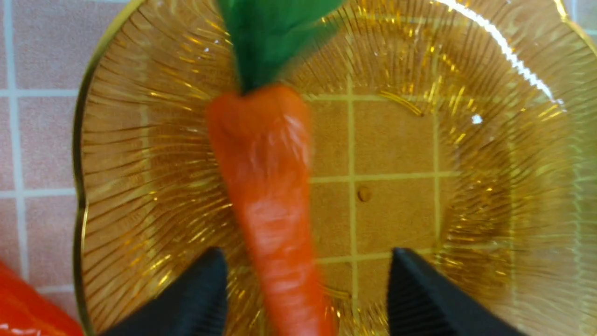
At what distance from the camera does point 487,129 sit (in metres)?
0.24

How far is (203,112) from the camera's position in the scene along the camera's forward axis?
0.610 ft

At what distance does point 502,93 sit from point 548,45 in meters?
0.03

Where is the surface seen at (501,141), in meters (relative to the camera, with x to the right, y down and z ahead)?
(0.113, -0.018, 0.237)

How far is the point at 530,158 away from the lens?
0.775 feet

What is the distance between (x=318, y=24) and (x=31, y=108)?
0.13m

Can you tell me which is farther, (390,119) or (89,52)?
(390,119)

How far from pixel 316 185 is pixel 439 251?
80 millimetres

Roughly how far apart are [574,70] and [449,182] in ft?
0.27

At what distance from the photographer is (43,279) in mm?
176

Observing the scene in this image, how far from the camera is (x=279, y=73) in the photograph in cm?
19.0

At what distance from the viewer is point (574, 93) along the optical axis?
0.722 ft

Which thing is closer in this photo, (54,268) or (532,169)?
(54,268)

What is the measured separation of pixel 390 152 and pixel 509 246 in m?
0.09

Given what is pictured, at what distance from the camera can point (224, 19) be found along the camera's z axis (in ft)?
0.57

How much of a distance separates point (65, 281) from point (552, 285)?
0.786ft

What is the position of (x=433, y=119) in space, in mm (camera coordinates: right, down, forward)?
(72, -29, 228)

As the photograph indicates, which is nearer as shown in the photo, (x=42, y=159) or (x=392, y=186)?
(x=42, y=159)

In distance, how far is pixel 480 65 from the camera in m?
0.22

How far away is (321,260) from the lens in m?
0.21

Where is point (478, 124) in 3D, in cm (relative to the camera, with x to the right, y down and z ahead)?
(9.9, -2.7, 23.5)
